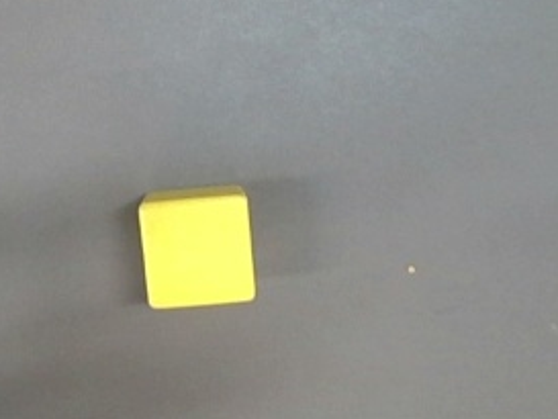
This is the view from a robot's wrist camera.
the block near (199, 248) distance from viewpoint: 0.356 meters.
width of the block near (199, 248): 0.050 meters.
